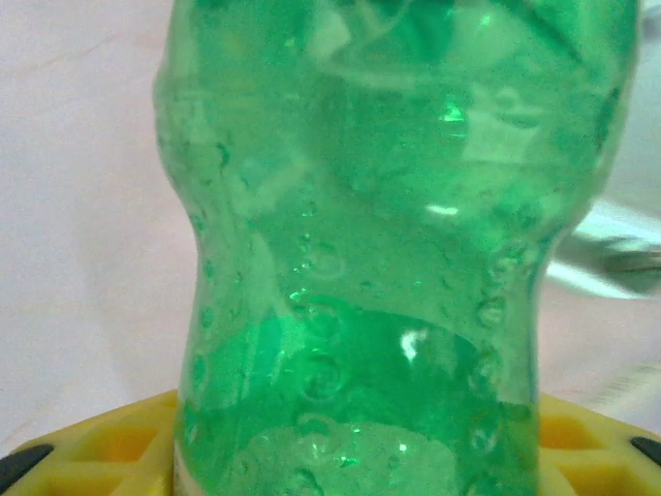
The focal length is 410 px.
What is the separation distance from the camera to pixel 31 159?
203 mm

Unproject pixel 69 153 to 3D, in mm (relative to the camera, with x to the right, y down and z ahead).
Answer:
(-135, -48, 207)

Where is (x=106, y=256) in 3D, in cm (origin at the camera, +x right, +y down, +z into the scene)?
(-11.3, 0.5, 20.3)

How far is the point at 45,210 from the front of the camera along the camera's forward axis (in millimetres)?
200

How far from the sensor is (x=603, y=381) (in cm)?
25.5

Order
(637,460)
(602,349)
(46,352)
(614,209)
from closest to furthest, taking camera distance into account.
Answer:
(637,460) → (614,209) → (46,352) → (602,349)

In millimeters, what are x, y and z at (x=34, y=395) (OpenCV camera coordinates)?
(-136, 68, 185)

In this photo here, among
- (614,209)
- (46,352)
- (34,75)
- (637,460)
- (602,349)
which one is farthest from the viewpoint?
(602,349)

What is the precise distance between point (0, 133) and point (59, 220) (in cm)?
5.3

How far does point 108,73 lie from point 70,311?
128mm

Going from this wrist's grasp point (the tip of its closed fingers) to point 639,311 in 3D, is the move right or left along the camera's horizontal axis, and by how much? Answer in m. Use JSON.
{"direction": "right", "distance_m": 0.207}

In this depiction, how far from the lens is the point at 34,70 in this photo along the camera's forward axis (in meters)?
0.211

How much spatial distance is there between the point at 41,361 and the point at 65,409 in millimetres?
25

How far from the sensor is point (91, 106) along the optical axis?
0.702 ft

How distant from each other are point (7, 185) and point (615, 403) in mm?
367

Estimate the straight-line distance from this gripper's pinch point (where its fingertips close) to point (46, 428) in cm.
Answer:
16.6

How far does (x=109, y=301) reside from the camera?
0.199 metres

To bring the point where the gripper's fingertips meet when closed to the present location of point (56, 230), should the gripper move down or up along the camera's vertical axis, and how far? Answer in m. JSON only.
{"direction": "up", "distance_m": 0.043}

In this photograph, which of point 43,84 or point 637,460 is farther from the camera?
point 43,84

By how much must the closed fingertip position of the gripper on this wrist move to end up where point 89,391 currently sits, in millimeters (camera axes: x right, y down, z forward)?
(-116, 33, 97)

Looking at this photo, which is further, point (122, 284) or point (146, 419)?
point (122, 284)

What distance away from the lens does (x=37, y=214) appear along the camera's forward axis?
199 mm

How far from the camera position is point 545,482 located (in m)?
0.053

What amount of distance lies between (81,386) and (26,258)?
0.067 metres

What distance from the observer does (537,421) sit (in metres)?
0.071

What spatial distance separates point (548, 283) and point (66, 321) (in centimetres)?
27.5

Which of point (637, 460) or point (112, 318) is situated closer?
point (637, 460)
